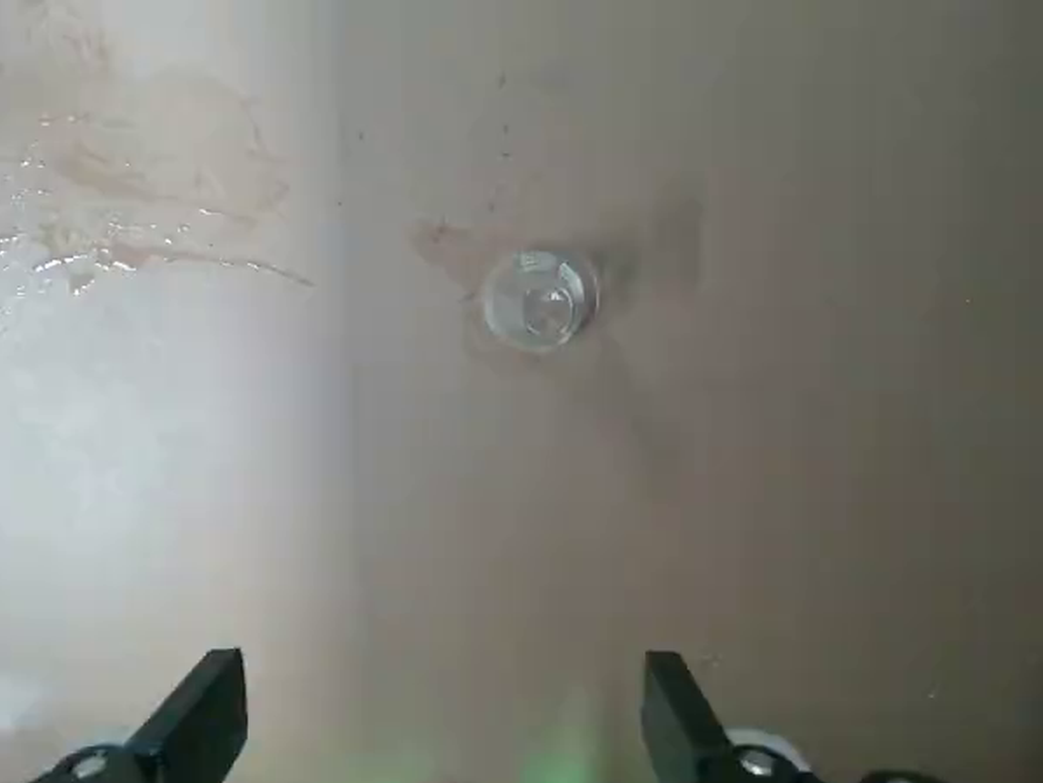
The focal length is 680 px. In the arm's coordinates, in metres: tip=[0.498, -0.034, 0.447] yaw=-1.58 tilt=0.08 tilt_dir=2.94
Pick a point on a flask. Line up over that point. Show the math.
Flask: pixel (538, 300)
Where the gripper would land: (486, 387)
Error right in the image ~ 0.044 m
Error up in the image ~ 0.074 m
Image right, in the arm's axes = (cos(yaw), sin(yaw)) = (cos(-1.58), sin(-1.58)) = (-0.009, -1.000)
Image up, in the arm's axes = (-sin(yaw), cos(yaw)) = (1.000, -0.009)
Move = error right * image right + error up * image up = 0.044 * (-0.009, -1.000) + 0.074 * (1.000, -0.009) = (0.074, -0.045) m
Goal = tip + move = (0.498, -0.034) + (0.074, -0.045) = (0.572, -0.079) m
Length of the move = sqrt(0.074**2 + (-0.045)**2) = 0.087 m
Lined up already (within 0.02 m)? 0.087 >= 0.02, so no
